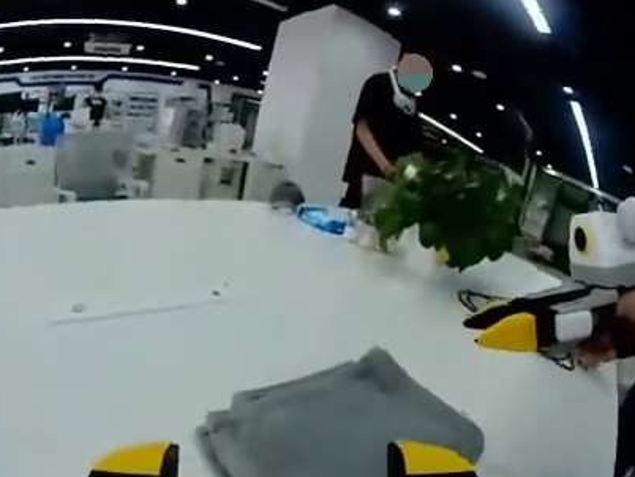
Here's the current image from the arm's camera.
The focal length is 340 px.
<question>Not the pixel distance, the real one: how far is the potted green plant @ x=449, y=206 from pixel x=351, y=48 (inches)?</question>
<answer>126.2 inches</answer>
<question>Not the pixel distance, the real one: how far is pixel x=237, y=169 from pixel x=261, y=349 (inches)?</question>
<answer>160.9 inches</answer>
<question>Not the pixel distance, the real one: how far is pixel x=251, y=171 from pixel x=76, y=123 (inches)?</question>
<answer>80.2 inches</answer>
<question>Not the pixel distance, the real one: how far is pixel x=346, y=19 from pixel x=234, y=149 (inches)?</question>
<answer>74.6 inches</answer>
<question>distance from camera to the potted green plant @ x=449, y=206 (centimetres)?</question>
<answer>70.2 centimetres</answer>
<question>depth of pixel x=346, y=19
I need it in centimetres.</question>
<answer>308.2 centimetres</answer>
